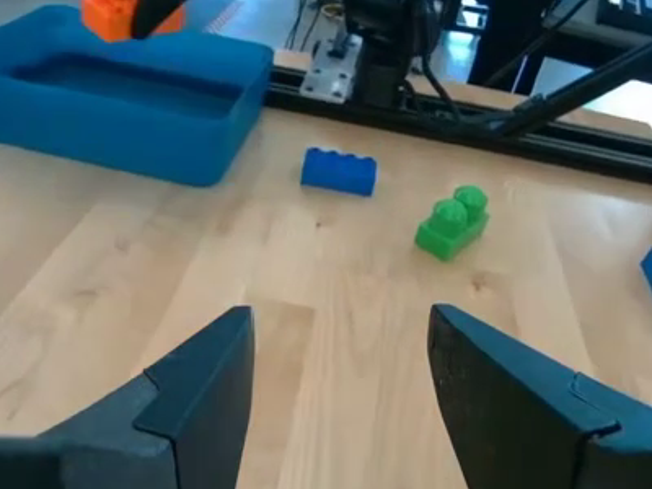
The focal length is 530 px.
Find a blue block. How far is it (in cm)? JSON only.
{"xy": [336, 170], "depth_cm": 46.0}
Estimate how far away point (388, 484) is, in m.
0.268
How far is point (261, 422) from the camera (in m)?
0.286
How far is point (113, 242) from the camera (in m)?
0.382
